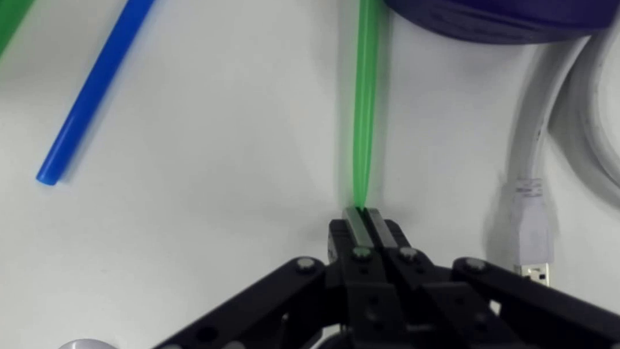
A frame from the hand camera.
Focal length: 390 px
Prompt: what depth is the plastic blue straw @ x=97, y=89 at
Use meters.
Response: I'd estimate 0.157 m.

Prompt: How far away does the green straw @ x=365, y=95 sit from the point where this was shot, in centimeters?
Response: About 16.1 cm from the camera.

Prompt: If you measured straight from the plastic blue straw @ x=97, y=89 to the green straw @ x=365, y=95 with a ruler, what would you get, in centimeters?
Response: It's about 10.9 cm.

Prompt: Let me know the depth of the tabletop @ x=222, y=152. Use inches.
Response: The depth is 6.5 in.

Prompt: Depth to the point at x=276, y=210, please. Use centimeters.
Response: I'd estimate 17.1 cm.

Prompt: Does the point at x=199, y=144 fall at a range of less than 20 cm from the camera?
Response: yes

